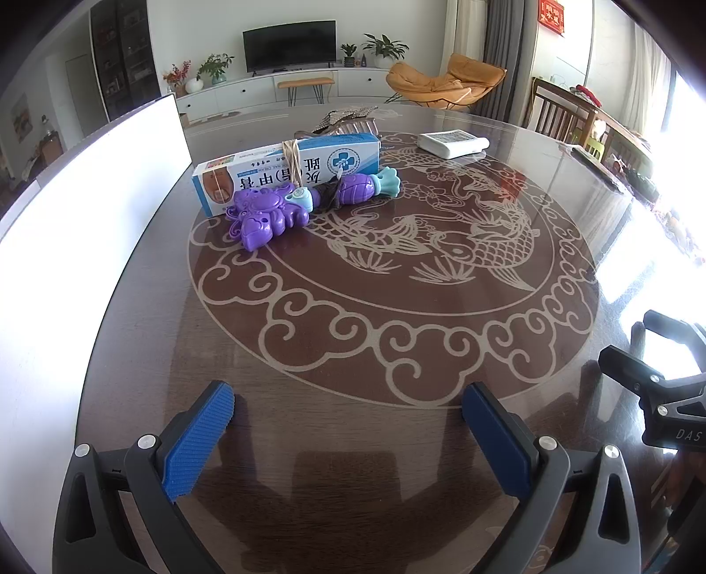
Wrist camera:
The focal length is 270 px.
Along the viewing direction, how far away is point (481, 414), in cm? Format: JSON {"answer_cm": 9.0}
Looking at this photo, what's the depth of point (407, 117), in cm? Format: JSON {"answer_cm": 36.1}
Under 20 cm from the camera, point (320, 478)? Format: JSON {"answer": true}
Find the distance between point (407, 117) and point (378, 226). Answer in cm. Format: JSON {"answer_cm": 32.2}
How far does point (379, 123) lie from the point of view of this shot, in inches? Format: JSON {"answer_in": 13.1}
